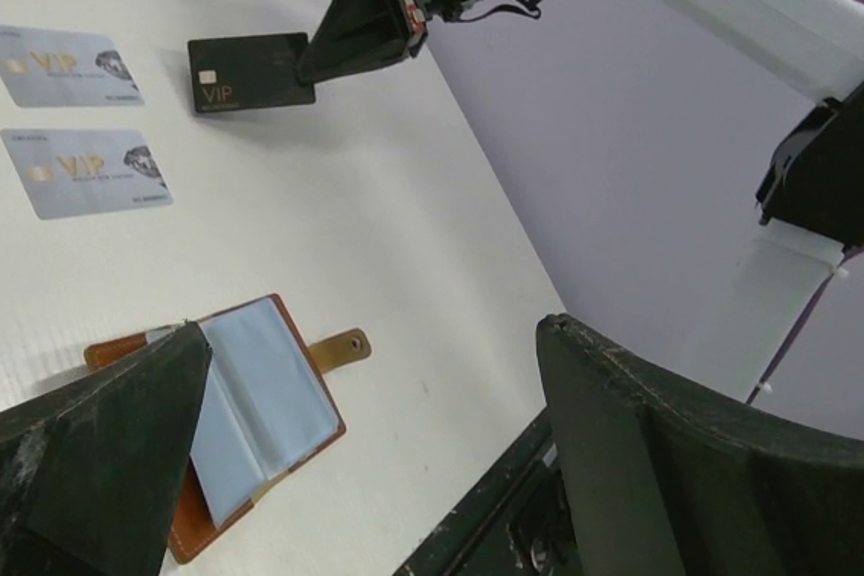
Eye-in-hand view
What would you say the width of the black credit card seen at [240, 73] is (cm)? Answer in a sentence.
The real width of the black credit card seen at [240, 73] is roughly 5.0 cm.
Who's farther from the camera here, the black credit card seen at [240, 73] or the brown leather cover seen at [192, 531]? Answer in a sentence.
Depth comparison of the black credit card seen at [240, 73] and the brown leather cover seen at [192, 531]: the farther is the black credit card.
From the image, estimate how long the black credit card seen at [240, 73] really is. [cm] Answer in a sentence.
Lengthwise, the black credit card seen at [240, 73] comes in at around 7.2 cm.
